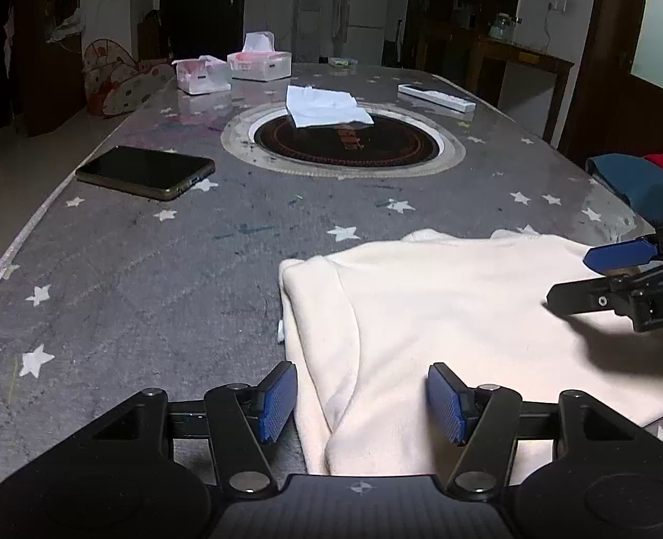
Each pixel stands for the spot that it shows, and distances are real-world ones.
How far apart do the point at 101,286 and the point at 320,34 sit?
477.4cm

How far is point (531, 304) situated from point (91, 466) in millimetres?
217

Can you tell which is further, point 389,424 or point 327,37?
point 327,37

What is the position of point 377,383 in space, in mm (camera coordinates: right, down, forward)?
(19, 47, 154)

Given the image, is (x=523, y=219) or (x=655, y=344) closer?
(x=655, y=344)

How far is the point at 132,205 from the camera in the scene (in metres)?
0.315

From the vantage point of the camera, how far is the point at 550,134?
88.29 inches

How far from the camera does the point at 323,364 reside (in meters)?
0.172

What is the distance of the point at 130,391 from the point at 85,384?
3.0 cm

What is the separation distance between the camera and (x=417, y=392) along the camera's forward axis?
15.1cm

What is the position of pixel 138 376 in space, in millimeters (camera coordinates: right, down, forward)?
(-102, 55, 179)

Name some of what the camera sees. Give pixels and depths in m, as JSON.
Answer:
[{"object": "white cloth", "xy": [323, 105], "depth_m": 0.564}, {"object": "white remote", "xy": [437, 98], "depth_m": 0.648}, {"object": "cream garment", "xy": [443, 321], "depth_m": 0.185}, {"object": "phone", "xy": [144, 171], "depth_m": 0.349}, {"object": "round inset hotplate", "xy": [342, 144], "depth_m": 0.456}]

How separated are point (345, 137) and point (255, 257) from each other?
27.4cm

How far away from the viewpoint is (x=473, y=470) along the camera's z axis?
61 mm

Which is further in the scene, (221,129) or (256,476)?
(221,129)

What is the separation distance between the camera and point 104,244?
0.269m

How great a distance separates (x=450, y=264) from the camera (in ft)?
0.758

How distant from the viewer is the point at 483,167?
42.3 cm
